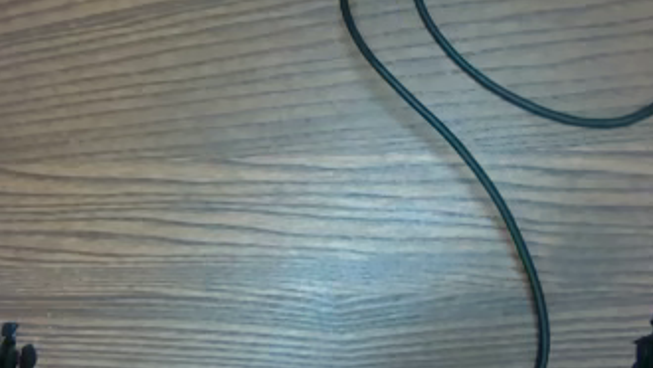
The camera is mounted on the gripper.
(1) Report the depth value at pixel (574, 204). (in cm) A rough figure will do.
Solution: Approximately 33 centimetres
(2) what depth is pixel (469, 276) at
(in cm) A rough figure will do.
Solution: Approximately 33 centimetres
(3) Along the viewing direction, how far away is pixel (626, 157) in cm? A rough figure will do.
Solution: Approximately 33 centimetres
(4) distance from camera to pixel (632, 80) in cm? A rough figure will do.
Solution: Approximately 33 centimetres
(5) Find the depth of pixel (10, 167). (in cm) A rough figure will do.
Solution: Approximately 37 centimetres
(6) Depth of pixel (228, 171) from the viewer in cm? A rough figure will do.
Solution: Approximately 35 centimetres
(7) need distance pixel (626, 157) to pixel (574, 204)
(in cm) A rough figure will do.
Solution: Approximately 4 centimetres
